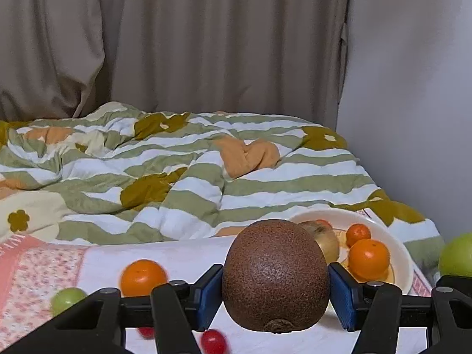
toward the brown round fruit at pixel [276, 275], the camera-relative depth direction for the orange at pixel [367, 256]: closer
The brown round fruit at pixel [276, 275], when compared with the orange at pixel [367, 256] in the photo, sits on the left.
